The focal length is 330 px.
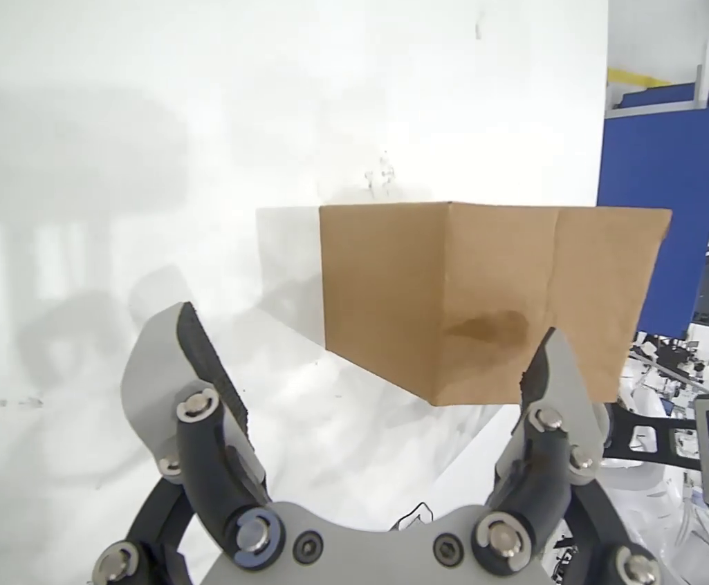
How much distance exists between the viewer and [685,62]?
3.165 meters

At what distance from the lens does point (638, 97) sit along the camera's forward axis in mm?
2179

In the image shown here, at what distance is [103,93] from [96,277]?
62mm

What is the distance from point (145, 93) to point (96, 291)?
73 mm

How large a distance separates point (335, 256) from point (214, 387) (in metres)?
0.097

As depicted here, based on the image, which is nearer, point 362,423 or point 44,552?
point 44,552

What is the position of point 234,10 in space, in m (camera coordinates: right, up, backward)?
(-0.047, 0.111, -0.134)

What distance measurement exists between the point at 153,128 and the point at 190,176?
0.019 meters

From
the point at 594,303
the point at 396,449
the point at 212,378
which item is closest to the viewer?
the point at 212,378

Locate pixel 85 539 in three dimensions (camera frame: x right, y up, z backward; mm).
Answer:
(-112, -101, -127)

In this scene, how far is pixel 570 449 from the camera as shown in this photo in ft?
0.238

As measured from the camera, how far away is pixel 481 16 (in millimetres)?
228

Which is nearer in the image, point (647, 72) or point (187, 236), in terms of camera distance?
point (187, 236)

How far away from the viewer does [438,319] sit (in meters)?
0.124

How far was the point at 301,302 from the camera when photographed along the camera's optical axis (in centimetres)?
17.7

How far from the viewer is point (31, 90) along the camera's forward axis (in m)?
0.102

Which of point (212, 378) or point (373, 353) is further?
point (373, 353)

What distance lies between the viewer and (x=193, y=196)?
0.449 ft

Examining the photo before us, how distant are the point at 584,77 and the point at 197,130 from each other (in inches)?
16.55

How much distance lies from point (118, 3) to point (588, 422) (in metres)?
0.194

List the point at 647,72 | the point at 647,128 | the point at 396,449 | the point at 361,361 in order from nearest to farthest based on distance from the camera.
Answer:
the point at 361,361, the point at 396,449, the point at 647,128, the point at 647,72

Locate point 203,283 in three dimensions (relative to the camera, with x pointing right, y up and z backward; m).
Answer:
(-0.064, 0.004, -0.144)

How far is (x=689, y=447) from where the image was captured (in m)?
0.190
